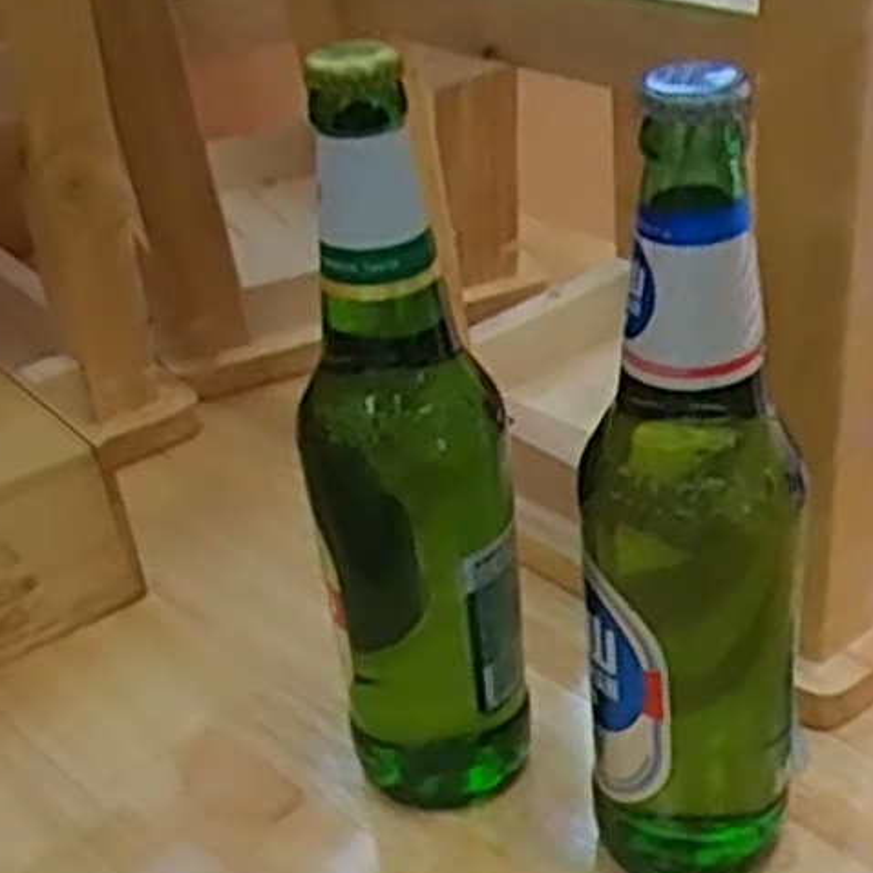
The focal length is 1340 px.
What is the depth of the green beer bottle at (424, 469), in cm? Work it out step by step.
Endpoints: (330, 44), (469, 805)
Real size ≈ 26.0 cm
Apparent size = √((469 − 330)² + (805 − 44)²) = 774 px
Depth = focal length × real size / apparent size = 1340 × 26.0 / 774 = 45.0 cm
